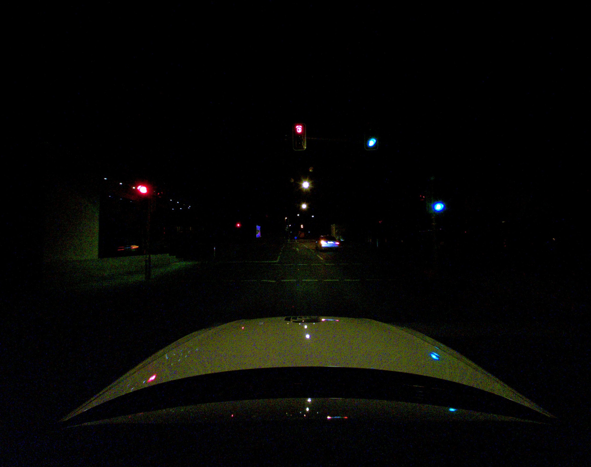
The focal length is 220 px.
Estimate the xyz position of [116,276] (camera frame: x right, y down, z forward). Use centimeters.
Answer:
(-660, 157, 798)

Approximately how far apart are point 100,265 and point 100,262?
124mm

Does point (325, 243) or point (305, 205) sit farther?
point (305, 205)

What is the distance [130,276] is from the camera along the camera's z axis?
798 centimetres

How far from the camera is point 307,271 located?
29.9ft

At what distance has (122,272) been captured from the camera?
8.24 meters

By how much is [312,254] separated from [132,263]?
10.9 meters

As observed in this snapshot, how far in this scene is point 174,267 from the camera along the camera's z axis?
32.7 feet

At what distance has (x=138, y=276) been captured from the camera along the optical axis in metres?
7.82

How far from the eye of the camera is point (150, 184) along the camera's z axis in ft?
30.8

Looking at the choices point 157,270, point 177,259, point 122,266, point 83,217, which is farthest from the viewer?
point 177,259

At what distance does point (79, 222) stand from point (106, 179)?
1594mm

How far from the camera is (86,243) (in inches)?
272

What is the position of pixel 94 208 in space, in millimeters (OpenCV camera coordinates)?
(-6720, -785, 7263)

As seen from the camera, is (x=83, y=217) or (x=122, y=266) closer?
(x=83, y=217)

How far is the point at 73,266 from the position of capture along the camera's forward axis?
6524 millimetres

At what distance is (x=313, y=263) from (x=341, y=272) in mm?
3253

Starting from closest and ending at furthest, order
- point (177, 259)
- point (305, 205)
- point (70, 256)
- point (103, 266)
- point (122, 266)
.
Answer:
point (70, 256), point (103, 266), point (122, 266), point (177, 259), point (305, 205)

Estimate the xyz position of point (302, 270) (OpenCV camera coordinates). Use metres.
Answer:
(0.12, 1.60, 9.39)

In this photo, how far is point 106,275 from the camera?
7.58 metres

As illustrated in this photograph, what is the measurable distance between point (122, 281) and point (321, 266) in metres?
7.52

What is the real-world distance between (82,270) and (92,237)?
3.39 feet

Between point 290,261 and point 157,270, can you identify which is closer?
point 157,270
